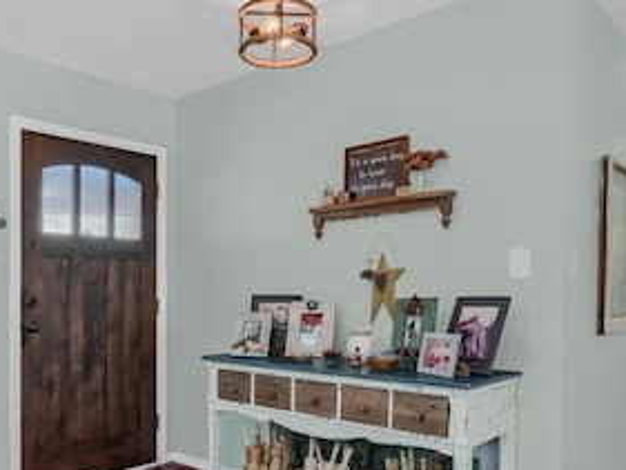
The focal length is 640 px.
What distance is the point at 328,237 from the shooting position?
344cm

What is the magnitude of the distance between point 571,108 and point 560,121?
0.34 feet

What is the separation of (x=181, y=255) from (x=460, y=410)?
7.78ft

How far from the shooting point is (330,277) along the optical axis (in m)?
3.41

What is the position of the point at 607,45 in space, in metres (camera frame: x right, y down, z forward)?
(1.36, -0.87, 3.25)

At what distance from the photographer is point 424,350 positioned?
266 centimetres

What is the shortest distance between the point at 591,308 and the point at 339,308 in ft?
3.84

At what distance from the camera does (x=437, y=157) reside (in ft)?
9.91

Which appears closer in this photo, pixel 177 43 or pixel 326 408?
pixel 326 408

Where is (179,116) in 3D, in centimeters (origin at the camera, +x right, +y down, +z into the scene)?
(-91, -78, 432)

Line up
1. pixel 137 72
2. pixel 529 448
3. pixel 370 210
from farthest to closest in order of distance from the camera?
pixel 137 72 → pixel 370 210 → pixel 529 448

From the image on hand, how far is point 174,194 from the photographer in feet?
13.9

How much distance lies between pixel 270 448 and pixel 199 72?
221 centimetres

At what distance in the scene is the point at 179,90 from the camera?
4.17m

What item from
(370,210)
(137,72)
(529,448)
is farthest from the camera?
(137,72)

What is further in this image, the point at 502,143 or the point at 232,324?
the point at 232,324

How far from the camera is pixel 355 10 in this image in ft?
10.1

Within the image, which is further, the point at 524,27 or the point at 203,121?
the point at 203,121

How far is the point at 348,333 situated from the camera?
3296mm

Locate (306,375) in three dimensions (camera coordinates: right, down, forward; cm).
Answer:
(-4, 62, 278)

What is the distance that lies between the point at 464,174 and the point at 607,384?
1252mm

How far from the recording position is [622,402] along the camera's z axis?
337 cm

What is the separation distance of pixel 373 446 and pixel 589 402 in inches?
39.1
